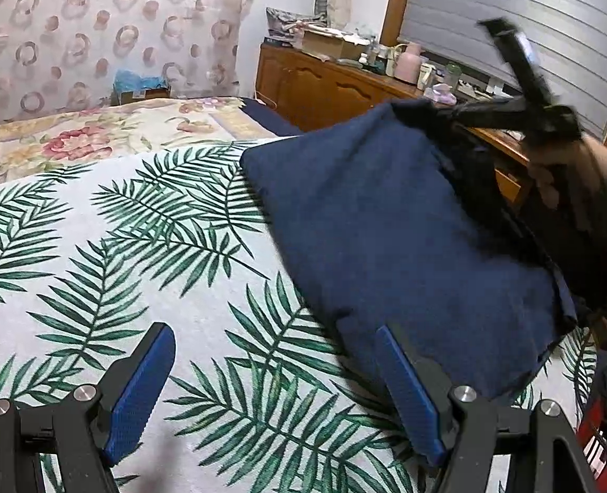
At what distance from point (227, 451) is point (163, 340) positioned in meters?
0.07

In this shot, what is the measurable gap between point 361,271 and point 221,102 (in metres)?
1.39

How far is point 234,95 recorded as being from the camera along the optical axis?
6.788ft

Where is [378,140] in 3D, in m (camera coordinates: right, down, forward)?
(0.076, -0.105, 0.306)

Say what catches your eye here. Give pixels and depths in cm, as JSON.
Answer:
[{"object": "navy garment", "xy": [393, 229], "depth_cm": 25.1}, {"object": "bed", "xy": [83, 260], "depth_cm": 19.3}]

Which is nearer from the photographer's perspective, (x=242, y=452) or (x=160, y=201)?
(x=242, y=452)

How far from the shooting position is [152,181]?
285 mm

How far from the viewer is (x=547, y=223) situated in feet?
2.35

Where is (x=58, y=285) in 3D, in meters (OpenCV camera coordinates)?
(-0.162, 0.026, 0.171)

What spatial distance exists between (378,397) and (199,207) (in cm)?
20.6

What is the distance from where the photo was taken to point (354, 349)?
0.18 metres

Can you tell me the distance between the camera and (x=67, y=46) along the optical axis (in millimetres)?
1194

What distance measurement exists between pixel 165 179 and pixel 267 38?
7.149ft

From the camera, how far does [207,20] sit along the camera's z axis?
5.310ft

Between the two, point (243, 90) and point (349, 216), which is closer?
point (349, 216)

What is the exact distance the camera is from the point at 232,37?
178.7cm

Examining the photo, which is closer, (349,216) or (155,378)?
(155,378)

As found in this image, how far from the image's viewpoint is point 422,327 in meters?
0.20
